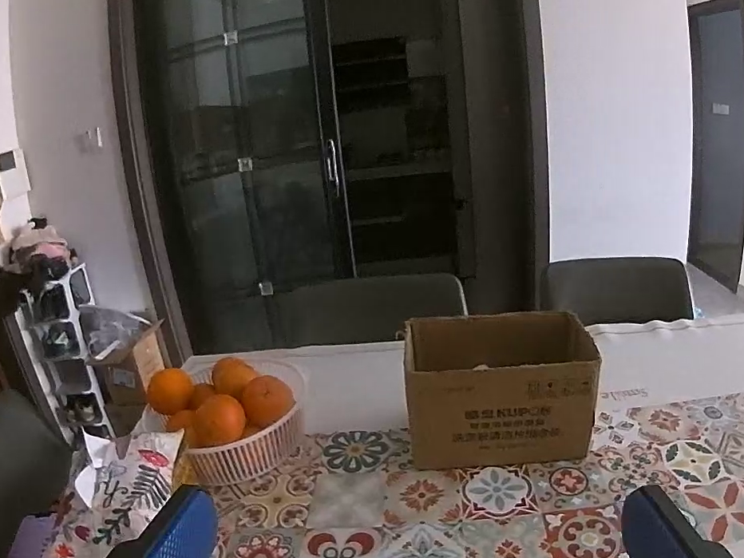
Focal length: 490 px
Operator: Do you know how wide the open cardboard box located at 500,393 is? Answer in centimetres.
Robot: 23.3 centimetres
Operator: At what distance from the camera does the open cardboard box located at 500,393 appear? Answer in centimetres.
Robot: 56.9 centimetres
